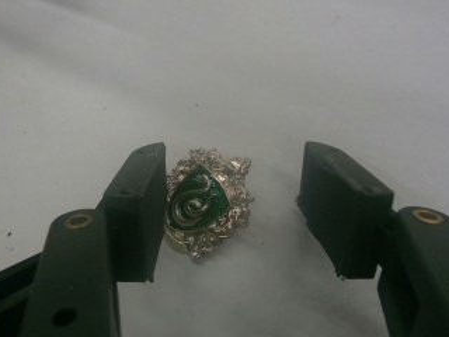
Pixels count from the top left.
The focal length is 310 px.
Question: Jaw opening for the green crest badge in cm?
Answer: Width-wise, the green crest badge comes in at 2.7 cm.

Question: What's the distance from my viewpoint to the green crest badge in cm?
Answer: In camera coordinates, the green crest badge has a depth of 10.1 cm.

